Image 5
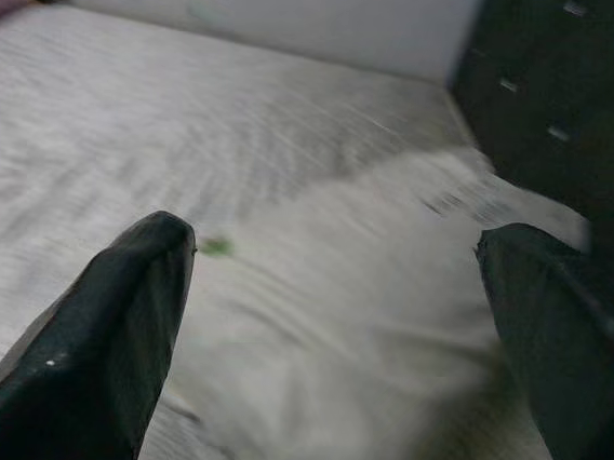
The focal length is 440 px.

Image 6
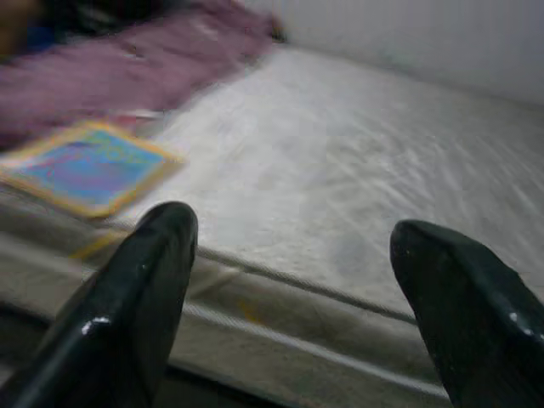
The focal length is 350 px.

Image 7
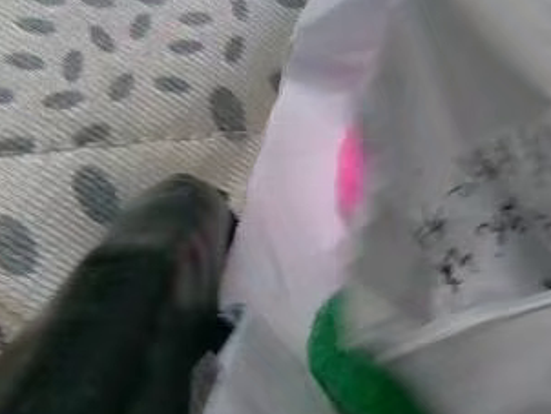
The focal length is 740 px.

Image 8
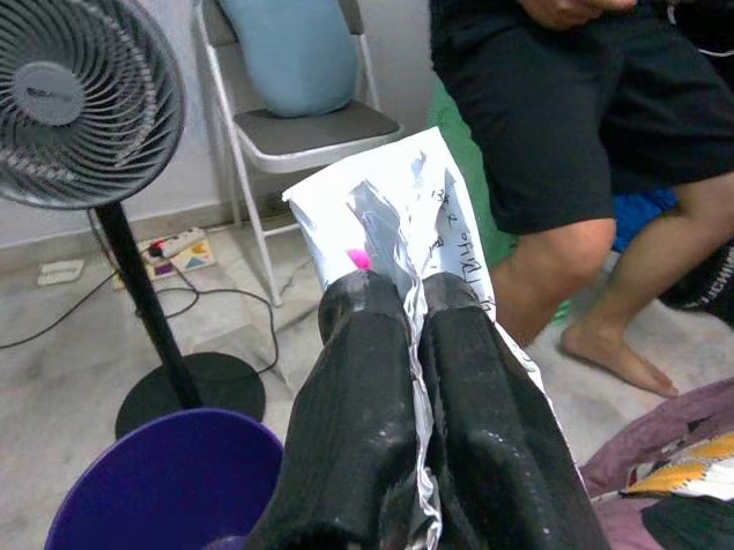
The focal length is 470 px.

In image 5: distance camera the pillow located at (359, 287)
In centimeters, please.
41.4
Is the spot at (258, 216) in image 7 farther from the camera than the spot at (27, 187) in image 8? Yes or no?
No
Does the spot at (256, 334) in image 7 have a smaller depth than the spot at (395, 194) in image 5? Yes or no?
Yes
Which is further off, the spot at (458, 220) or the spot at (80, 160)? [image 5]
spot at (80, 160)
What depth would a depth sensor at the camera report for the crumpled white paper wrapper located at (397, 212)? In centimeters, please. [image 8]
9.6
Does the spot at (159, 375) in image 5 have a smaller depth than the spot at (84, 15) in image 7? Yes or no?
Yes
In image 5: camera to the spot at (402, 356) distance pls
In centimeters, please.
37.3
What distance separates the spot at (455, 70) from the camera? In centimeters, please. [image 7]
8.5
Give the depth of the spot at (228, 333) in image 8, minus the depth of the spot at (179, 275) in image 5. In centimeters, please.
103.3
